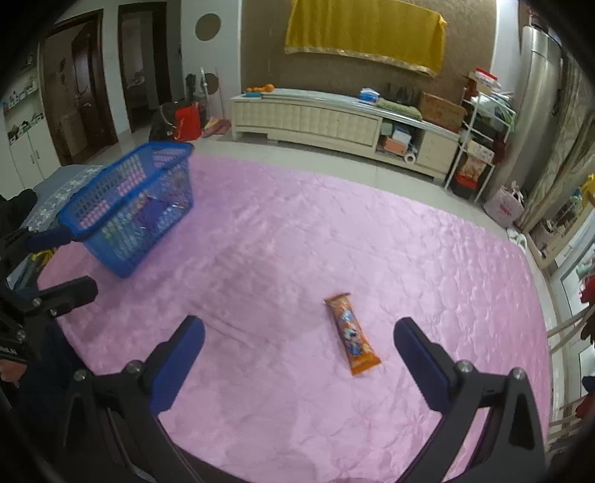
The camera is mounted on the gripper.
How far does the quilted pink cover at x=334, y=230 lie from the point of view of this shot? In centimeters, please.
38.4

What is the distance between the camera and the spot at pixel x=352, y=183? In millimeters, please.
486

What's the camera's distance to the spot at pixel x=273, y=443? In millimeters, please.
173

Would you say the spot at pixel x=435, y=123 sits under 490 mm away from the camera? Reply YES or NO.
NO

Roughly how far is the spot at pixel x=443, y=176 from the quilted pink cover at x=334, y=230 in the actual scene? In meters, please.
1.448

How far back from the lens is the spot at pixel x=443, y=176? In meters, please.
1.331

